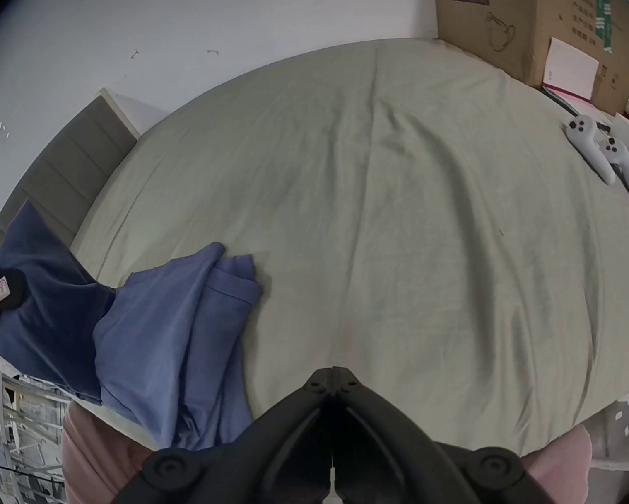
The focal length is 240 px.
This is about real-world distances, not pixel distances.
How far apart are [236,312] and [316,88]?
18.40 inches

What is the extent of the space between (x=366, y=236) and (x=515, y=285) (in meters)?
0.128

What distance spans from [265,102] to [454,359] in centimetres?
55.9

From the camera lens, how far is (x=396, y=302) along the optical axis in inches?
6.16

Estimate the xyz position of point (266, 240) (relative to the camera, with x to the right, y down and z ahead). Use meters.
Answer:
(-0.046, -0.012, 0.223)

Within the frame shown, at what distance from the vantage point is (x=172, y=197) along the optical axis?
1.130 ft

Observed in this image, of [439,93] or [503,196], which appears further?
[439,93]

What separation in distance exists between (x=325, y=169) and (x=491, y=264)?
0.192 metres

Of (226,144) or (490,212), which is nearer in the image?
(490,212)

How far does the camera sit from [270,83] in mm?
553

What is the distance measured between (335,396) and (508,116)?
42.6cm

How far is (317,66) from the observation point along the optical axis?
542mm

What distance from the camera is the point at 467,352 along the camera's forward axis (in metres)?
0.123

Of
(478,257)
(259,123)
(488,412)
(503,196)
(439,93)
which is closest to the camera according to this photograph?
(488,412)

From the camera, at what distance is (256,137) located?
35.6 cm

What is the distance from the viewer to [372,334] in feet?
0.492

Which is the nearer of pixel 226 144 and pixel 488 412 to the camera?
pixel 488 412

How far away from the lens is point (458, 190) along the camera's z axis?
0.190m

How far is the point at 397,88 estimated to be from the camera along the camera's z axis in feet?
1.122

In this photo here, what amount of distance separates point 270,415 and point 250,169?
0.300 meters

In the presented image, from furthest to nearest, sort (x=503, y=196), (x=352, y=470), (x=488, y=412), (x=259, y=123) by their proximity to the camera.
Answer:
(x=259, y=123)
(x=503, y=196)
(x=488, y=412)
(x=352, y=470)

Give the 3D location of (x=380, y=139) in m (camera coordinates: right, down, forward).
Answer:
(0.078, -0.137, 0.259)

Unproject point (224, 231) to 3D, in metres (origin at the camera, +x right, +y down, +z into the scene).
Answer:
(-0.100, -0.024, 0.250)
